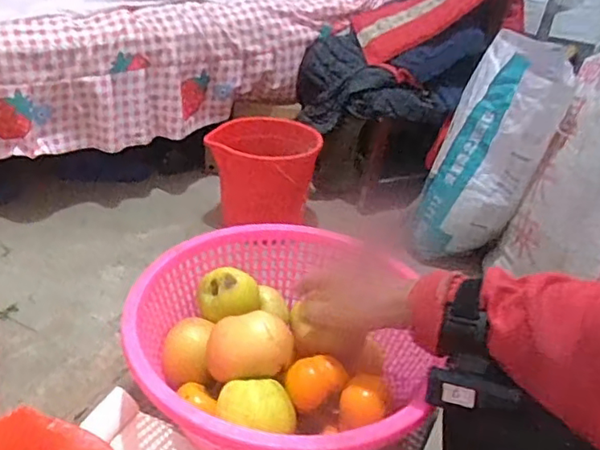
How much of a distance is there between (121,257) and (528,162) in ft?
3.109

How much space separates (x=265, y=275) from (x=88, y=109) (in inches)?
36.86

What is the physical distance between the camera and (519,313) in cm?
42.3

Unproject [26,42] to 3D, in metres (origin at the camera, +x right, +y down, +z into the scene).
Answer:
(-0.649, -0.433, 1.290)

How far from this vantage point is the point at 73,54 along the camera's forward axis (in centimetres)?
132.7

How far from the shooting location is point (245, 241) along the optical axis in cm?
68.1

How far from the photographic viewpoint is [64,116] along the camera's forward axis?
55.08 inches

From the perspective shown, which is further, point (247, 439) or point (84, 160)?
point (84, 160)

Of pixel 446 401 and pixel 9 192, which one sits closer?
pixel 446 401

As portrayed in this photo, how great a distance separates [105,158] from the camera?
163.6 cm

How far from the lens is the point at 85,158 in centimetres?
161.2

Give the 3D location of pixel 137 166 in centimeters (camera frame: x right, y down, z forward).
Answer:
(-49.6, -17.8, 168.6)

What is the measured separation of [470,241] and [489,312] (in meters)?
0.987

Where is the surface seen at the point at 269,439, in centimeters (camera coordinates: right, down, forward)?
(-2.5, 16.4, 43.4)

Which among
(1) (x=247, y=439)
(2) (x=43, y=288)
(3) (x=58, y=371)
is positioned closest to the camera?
(1) (x=247, y=439)

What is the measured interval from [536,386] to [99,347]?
480 mm

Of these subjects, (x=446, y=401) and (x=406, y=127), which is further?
(x=406, y=127)

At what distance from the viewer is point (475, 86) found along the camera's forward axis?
1.335 meters

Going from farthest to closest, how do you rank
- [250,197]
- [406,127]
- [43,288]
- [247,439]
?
[406,127], [250,197], [43,288], [247,439]

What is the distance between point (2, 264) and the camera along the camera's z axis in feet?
4.230

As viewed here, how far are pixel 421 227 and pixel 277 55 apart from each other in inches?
25.43

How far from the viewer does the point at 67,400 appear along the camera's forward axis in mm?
589

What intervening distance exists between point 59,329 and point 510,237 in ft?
3.247
